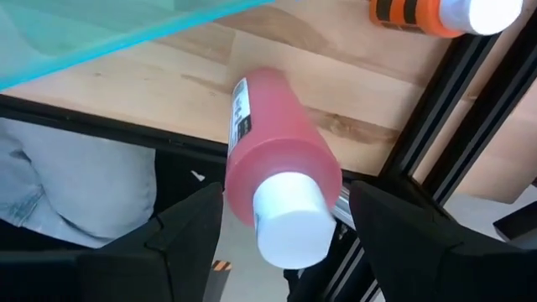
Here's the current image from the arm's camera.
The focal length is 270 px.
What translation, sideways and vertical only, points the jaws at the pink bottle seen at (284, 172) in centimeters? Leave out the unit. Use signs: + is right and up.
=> [-0.4, 1.0]
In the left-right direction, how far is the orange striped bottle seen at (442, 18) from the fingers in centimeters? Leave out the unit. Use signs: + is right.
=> 7.9
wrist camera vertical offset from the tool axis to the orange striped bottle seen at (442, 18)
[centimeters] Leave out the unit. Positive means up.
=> 7.0
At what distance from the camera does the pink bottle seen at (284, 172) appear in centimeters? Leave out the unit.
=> 10.6
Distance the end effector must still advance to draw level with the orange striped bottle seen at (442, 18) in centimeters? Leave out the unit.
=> 5.8
